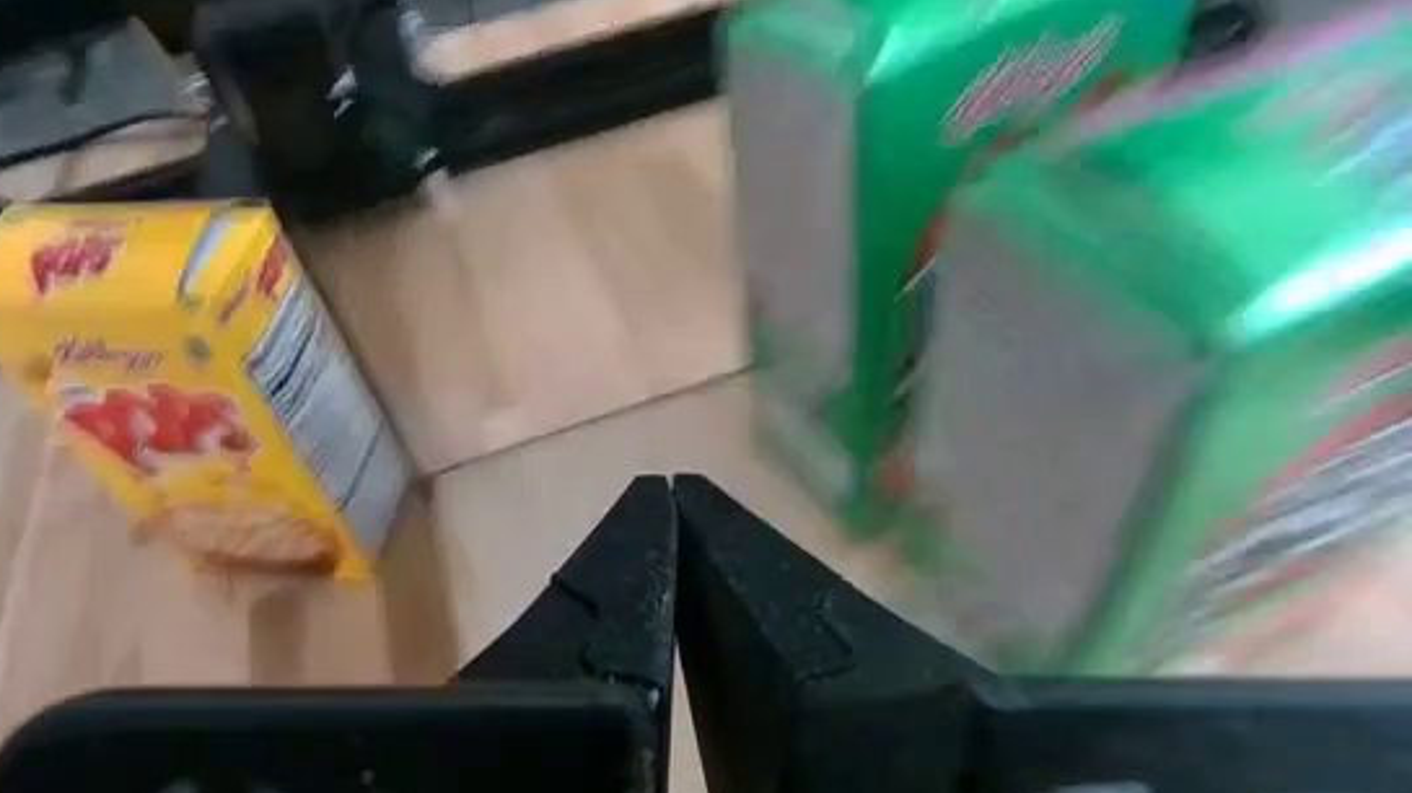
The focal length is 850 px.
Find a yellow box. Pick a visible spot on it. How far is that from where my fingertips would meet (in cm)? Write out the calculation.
Where the fingertips would meet: pixel (689, 509), depth ≈ 10.9 cm
Yellow box: pixel (143, 309), depth ≈ 19.7 cm
Forward = object depth − fingertip depth = 19.7 − 10.9 = 8.8 cm
Right of the fingertips ≈ -11.9 cm
Down from the fingertips ≈ -3.1 cm
Straight-line distance = √(forward² + right² + down²) = √(8.8² + (-11.9)² + (-3.1)²) = 15.1 cm
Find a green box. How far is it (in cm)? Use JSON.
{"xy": [1161, 428], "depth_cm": 9.0}
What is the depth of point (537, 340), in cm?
34.6
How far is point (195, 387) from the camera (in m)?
0.216
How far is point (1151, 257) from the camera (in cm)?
8.5
